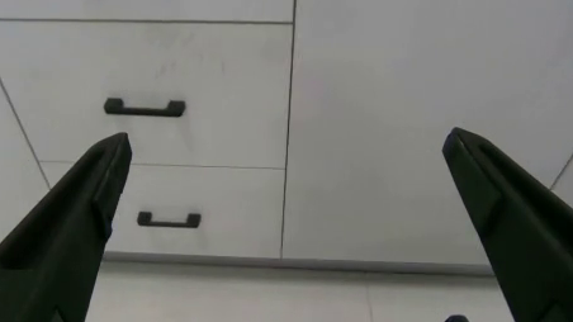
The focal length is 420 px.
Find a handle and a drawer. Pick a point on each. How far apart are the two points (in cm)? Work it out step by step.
Handle: at (114, 103), depth ~ 52.2 cm
Drawer: at (69, 64), depth ~ 50.4 cm
Difference in the image plane ~ 6.7 cm
Depth difference = 52.2 - 50.4 = 1.8 cm
Distance = sqrt(difference in the image plane**2 + depth difference**2) = sqrt(6.7**2 + 1.8**2) = 6.9 cm
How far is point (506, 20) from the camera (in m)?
0.435
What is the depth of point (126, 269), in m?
0.821
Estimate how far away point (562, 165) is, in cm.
56.0
